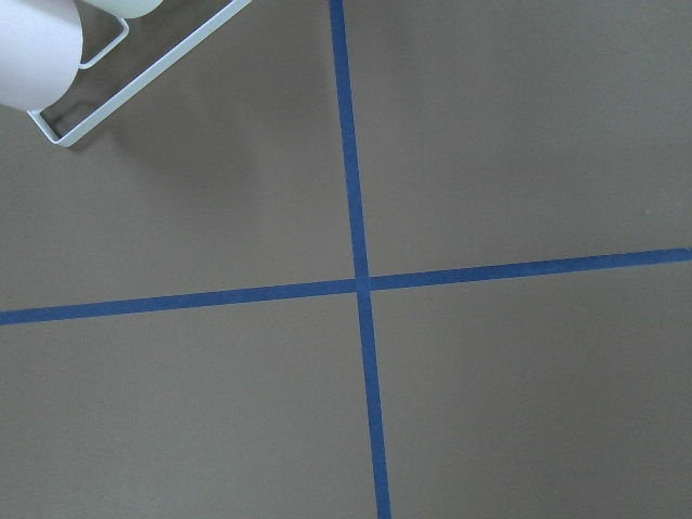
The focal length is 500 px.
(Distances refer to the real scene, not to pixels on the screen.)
distance from the spot at pixel (325, 190) to the spot at pixel (504, 278): 143 millimetres.
lens-to-spot at pixel (325, 190) distance: 362 millimetres.
distance camera to the spot at pixel (504, 278): 362 millimetres.
